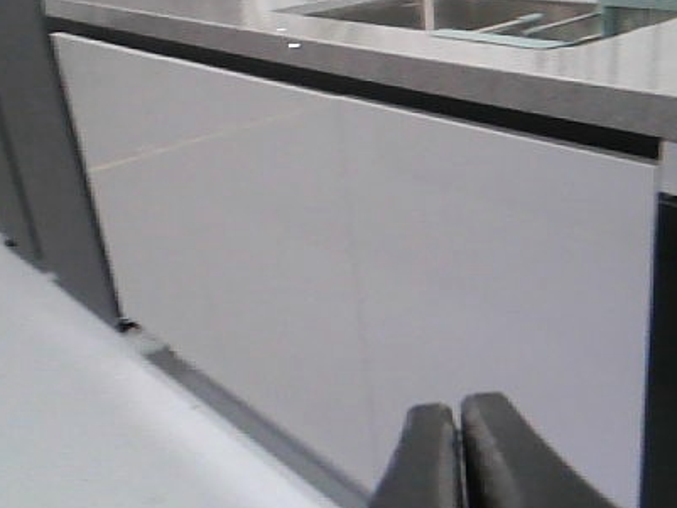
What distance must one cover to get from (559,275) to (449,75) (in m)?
0.242

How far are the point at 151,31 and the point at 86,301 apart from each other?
951 millimetres

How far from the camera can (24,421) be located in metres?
1.728

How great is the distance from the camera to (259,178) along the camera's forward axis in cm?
126.1

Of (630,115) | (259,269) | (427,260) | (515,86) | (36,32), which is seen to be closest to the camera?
(630,115)

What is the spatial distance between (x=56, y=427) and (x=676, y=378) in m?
1.285

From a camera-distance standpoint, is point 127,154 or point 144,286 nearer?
point 127,154

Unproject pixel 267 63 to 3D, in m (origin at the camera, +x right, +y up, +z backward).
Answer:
(-0.098, 0.266, -1.175)

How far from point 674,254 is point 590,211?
0.303ft

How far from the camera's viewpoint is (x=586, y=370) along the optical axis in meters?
0.868

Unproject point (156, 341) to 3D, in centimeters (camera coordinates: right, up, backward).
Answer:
(-42.1, -20.4, -196.2)

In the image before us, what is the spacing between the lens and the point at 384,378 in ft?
3.883

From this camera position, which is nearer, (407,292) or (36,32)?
(407,292)

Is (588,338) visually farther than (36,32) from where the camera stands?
No

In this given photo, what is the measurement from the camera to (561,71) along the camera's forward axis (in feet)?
2.614

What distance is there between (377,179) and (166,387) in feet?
3.044

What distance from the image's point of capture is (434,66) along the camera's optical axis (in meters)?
0.896

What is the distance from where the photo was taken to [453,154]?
0.916m

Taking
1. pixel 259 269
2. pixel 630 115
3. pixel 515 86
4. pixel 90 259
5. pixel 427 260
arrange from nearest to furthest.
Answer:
1. pixel 630 115
2. pixel 515 86
3. pixel 427 260
4. pixel 259 269
5. pixel 90 259

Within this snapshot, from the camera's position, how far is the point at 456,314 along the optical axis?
100.4 cm

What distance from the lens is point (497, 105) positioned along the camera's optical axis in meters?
0.841

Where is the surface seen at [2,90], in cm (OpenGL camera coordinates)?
(-80.5, 39.4, -208.1)

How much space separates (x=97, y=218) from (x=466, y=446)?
1906 mm
